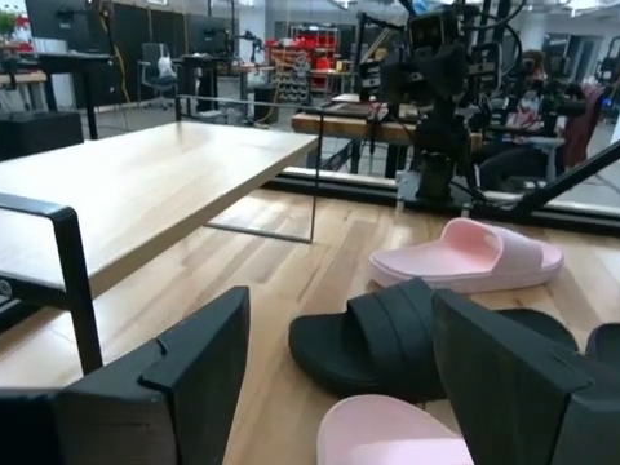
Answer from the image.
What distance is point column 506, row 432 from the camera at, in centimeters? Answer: 7.2 cm
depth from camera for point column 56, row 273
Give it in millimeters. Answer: 184 mm
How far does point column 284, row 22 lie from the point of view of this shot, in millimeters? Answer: 4346 mm
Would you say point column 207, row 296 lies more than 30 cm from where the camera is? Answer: Yes
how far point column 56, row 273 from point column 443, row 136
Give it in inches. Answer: 24.6 in
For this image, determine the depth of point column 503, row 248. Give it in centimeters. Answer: 47.1 cm
